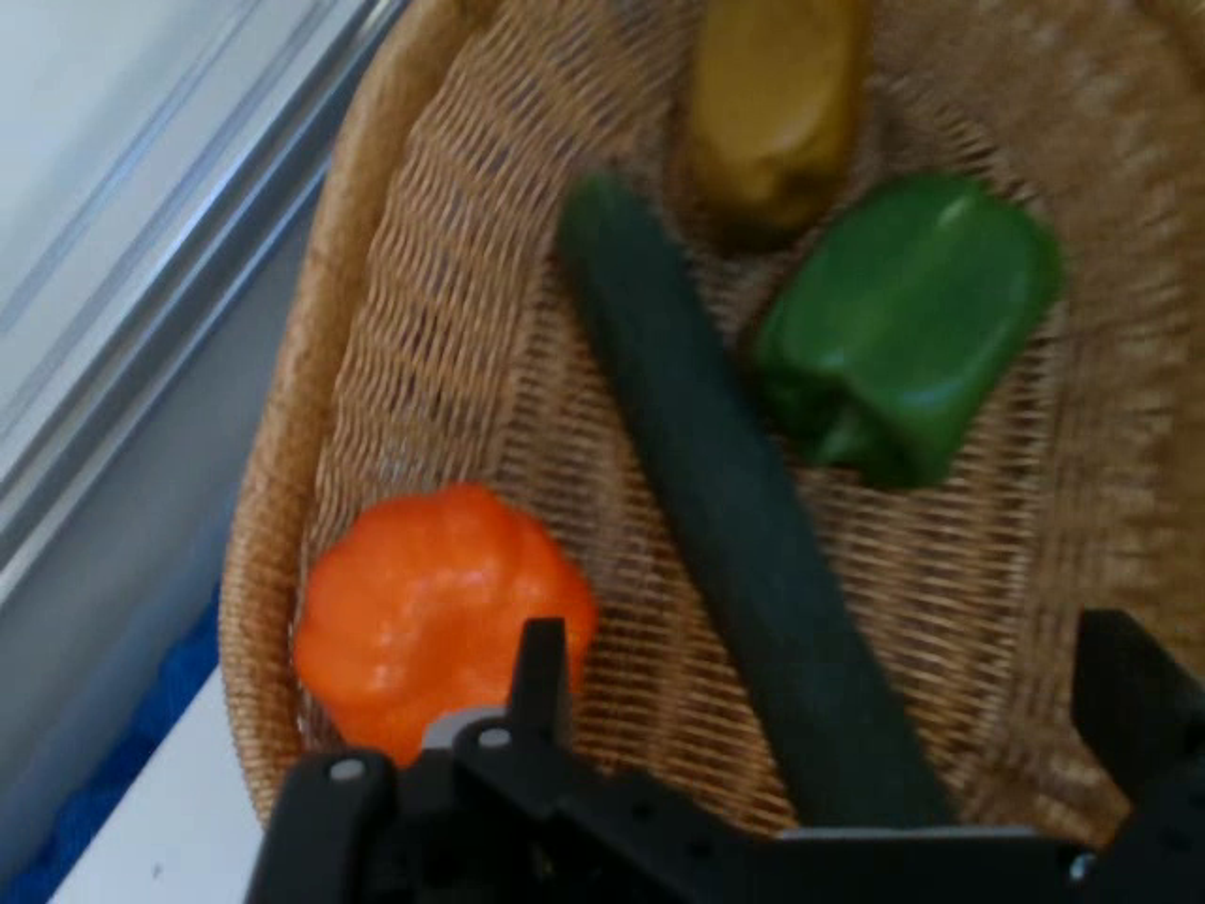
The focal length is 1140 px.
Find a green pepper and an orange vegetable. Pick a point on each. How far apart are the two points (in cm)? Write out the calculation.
Green pepper: pixel (914, 322), depth ≈ 29.8 cm
Orange vegetable: pixel (424, 613), depth ≈ 29.4 cm
Offset across the image ≈ 14.8 cm
Depth offset = 29.8 - 29.4 = 0.4 cm
Total distance = √(offset across the image² + depth offset²) = √(14.8² + 0.4²) = 14.8 cm
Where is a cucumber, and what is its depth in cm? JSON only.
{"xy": [725, 511], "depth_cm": 30.4}
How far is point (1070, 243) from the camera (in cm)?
35.8
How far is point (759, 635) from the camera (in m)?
0.29
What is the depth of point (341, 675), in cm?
29.5
